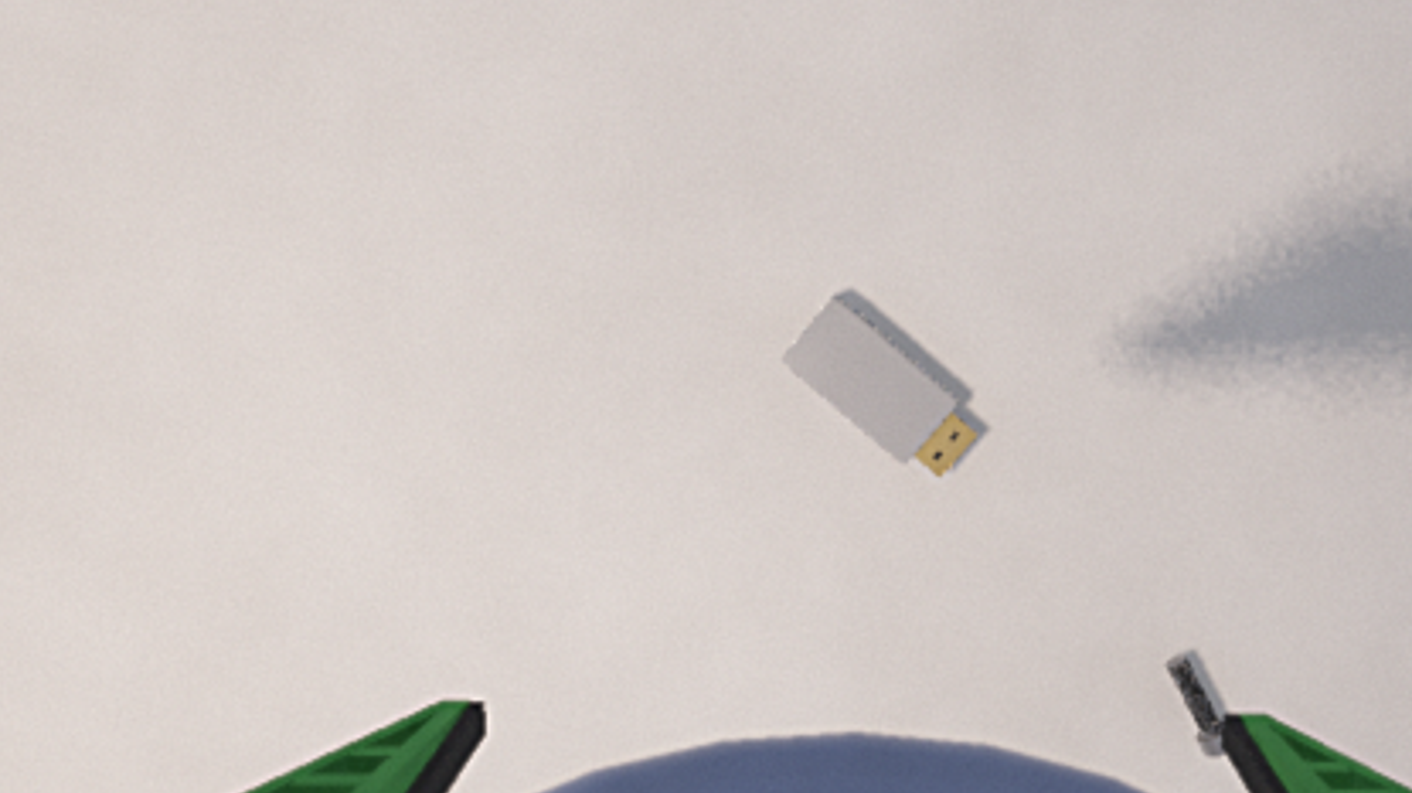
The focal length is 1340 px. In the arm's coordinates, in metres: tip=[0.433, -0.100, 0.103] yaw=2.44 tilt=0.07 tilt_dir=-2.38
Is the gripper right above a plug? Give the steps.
Plug: at (879, 389)
Going straight down, the gripper lands at: (855, 484)
Gap right in the image ≈ 0.005 m
Gap up in the image ≈ 0.025 m
Image right, in the arm's axes = (cos(yaw), sin(yaw)) = (cos(2.44), sin(2.44)) = (-0.764, 0.645)
Image up, in the arm's axes = (-sin(yaw), cos(yaw)) = (-0.645, -0.764)
Move = gap right * image right + gap up * image up = 0.005 * (-0.764, 0.645) + 0.025 * (-0.645, -0.764) = (-0.020, -0.016) m
New position = tip + move = (0.433, -0.100) + (-0.020, -0.016) = (0.413, -0.116) m
Length of the move = sqrt((-0.020)^2 + (-0.016)^2) = 0.026 m
Lined up (within 0.02 m)? 0.026 >= 0.02, so no
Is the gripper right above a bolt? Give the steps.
Bolt: at (1199, 706)
Going straight down, the gripper lands at: (855, 484)
Gap right in the image ≈ 0.088 m
Gap up in the image ≈ -0.054 m
Image right, in the arm's axes = (cos(yaw), sin(yaw)) = (cos(2.44), sin(2.44)) = (-0.764, 0.645)
Image up, in the arm's axes = (-sin(yaw), cos(yaw)) = (-0.645, -0.764)
Move = gap right * image right + gap up * image up = 0.088 * (-0.764, 0.645) + (-0.054) * (-0.645, -0.764) = (-0.032, 0.098) m
New position = tip + move = (0.433, -0.100) + (-0.032, 0.098) = (0.401, -0.002) m
Length of the move = sqrt((-0.032)^2 + 0.098^2) = 0.103 m
Lined up (within 0.02 m)? 0.103 >= 0.02, so no
